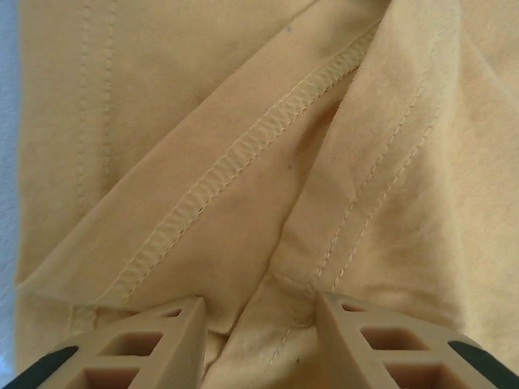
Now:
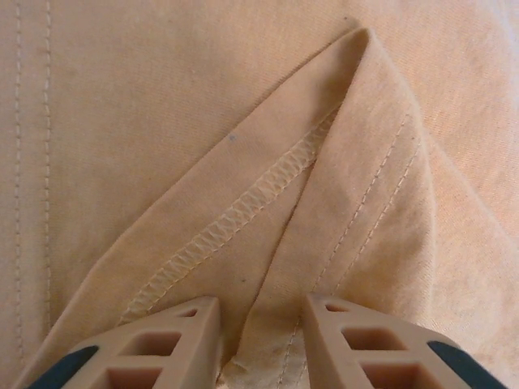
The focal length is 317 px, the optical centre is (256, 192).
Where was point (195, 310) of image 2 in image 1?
on the gripper
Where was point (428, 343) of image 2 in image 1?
on the gripper
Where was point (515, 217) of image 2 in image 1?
hidden
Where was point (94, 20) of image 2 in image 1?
out of view
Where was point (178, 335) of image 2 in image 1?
on the gripper
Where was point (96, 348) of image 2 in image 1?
on the gripper
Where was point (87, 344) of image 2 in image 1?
on the gripper
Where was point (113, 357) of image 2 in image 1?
on the gripper
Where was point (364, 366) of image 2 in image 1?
on the gripper
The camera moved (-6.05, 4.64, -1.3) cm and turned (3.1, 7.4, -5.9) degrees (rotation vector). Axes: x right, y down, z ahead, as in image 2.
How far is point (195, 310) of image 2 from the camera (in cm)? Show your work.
Match in image 1: it moves with the camera, so can't triangulate
Depth ≈ 8.1 cm
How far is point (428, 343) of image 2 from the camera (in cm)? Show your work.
Match in image 1: it moves with the camera, so can't triangulate
Depth ≈ 6.3 cm
